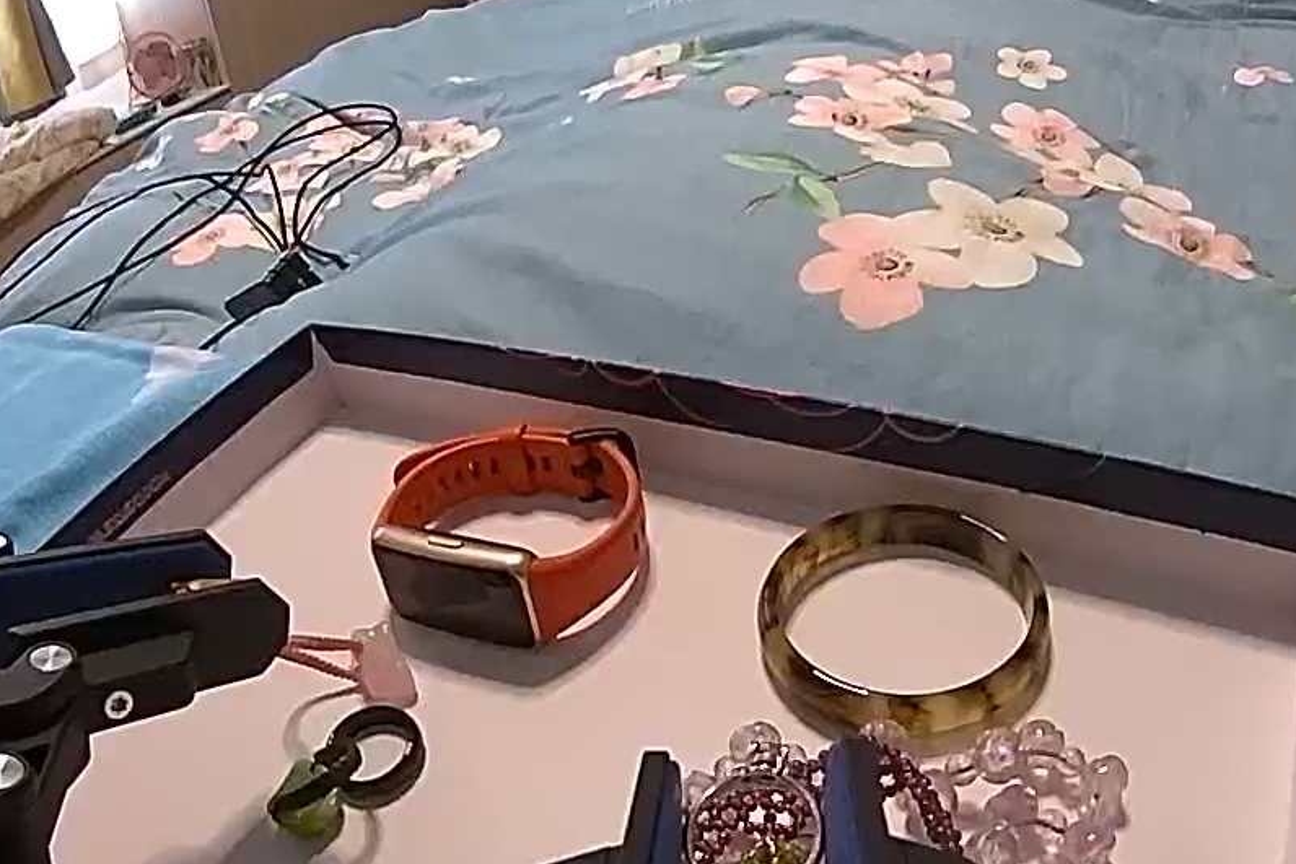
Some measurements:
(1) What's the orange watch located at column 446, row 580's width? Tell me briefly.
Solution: Roughly 0.063 m.
